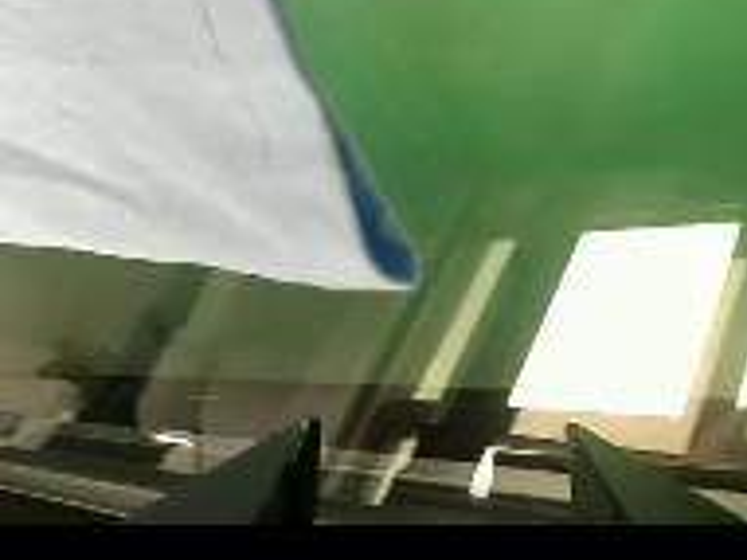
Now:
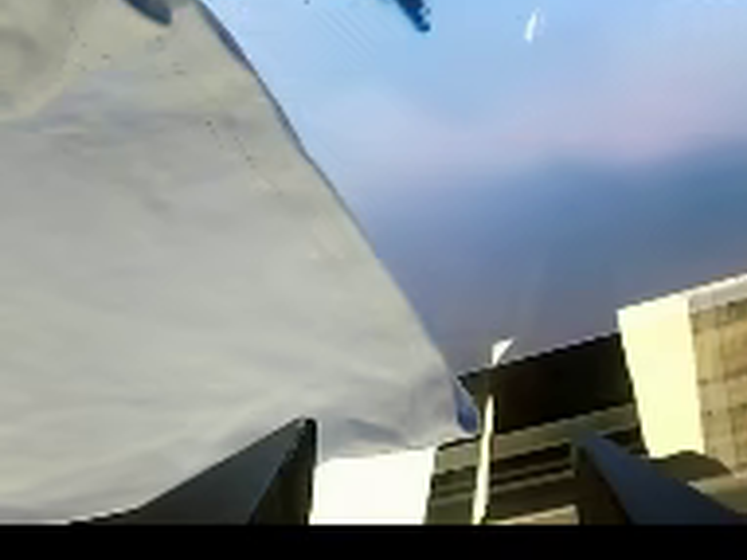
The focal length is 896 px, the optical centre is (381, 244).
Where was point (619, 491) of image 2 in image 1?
on the gripper
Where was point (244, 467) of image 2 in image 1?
on the gripper
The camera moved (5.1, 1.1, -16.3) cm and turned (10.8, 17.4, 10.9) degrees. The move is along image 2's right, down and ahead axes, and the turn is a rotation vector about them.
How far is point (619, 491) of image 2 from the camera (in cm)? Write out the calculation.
In image 1: it moves with the camera, so can't triangulate
Depth ~ 15.9 cm
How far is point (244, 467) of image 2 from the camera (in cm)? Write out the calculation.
In image 1: it moves with the camera, so can't triangulate
Depth ~ 16.2 cm
